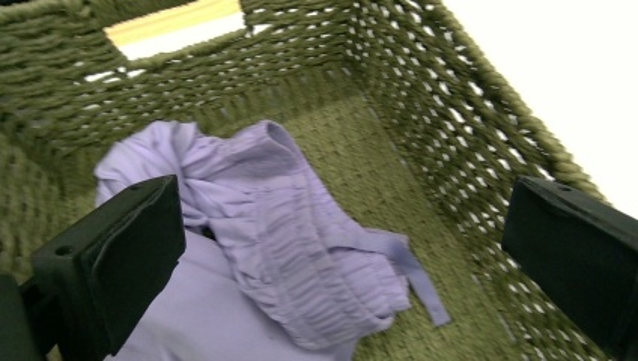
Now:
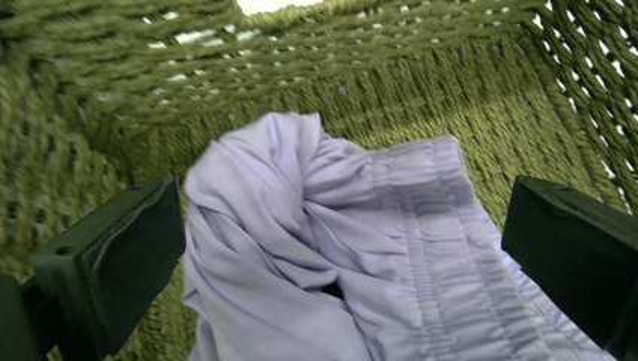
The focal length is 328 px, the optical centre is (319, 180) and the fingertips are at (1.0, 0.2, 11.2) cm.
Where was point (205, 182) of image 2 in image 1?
[108, 165]
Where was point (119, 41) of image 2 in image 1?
[44, 82]
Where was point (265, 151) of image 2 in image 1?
[149, 142]
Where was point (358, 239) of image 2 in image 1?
[222, 196]
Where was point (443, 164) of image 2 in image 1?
[258, 135]
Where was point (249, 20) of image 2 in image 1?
[133, 63]
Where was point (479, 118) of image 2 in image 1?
[318, 117]
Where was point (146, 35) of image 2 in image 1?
[63, 77]
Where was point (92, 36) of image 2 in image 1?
[25, 80]
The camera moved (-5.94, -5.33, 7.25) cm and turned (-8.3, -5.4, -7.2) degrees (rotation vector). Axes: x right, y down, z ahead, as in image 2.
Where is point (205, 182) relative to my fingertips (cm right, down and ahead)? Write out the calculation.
In image 1: (108, 165)
Lens distortion: small
With the camera's turn undone = (108, 165) rotated by (8.3, 5.4, 7.2) degrees = (151, 95)
Parallax in y = 95 - 182 = -87 px
Pixels from centre = 95 - 180 = -85 px
Depth = (focal length * move down - pixels from centre * move ahead) / parallax = (328 * (-5.33) - (-85) * 7.25) / (-87) = (-1748.24 - (-616.25)) / (-87) = -1131.99 / (-87) = 13.0 cm
Right of the camera = (x - centre x) * depth / focal length = (205 - 319) * 13.0 / 328 = -4.5 cm
Down from the camera = (y - centre y) * depth / focal length = (182 - 180) * 13.0 / 328 = 0.1 cm
Offset = (right, down, depth) - fingertips = (-4.5, 0.1, 13.0) - (1.0, 0.2, 11.2) = (-5.5, -0.1, 1.8) cm
Between the fingers? no
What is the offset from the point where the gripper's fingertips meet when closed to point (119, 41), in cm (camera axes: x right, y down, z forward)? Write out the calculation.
In image 1: (44, 82)
Lens distortion: small
With the camera's turn undone = (44, 82) rotated by (8.3, 5.4, 7.2) degrees = (95, 4)
Parallax in y = 4 - 41 = -37 px
Pixels from centre = 4 - 180 = -176 px
Depth = (focal length * move down - pixels from centre * move ahead) / parallax = (328 * (-5.33) - (-176) * 7.25) / (-37) = (-1748.24 - (-1276)) / (-37) = -472.24 / (-37) = 12.8 cm
Right of the camera = (x - centre x) * depth / focal length = (119 - 319) * 12.8 / 328 = -7.8 cm
Down from the camera = (y - centre y) * depth / focal length = (41 - 180) * 12.8 / 328 = -5.4 cm
Offset = (right, down, depth) - fingertips = (-7.8, -5.4, 12.8) - (1.0, 0.2, 11.2) = (-8.8, -5.6, 1.6) cm
Between the fingers? no
